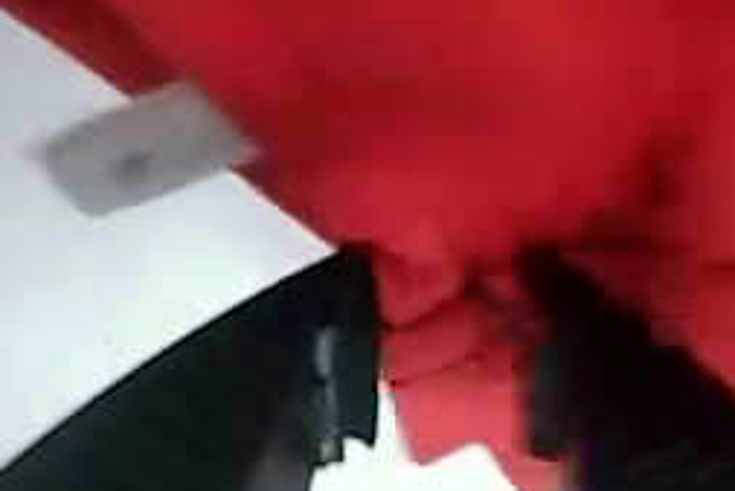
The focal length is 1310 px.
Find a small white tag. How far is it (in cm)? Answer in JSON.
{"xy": [158, 143], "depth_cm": 13.1}
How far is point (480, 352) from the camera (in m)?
0.138
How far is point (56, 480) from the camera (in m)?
0.095
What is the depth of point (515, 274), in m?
0.135
